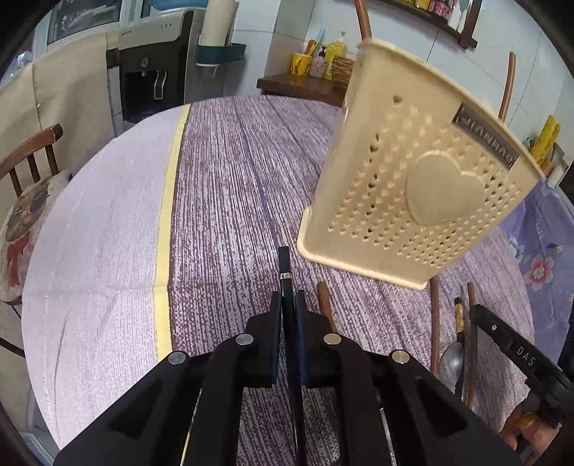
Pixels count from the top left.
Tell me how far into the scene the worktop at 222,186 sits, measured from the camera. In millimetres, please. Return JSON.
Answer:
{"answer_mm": 205}
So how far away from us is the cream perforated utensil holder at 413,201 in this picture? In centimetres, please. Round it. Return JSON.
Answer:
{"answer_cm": 11}
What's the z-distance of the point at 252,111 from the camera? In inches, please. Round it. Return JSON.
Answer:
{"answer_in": 13}
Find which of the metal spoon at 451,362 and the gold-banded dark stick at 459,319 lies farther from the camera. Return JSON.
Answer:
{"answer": "gold-banded dark stick"}
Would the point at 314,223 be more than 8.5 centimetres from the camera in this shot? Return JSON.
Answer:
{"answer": true}
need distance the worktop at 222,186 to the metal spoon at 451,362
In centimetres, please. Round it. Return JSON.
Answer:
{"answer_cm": 27}
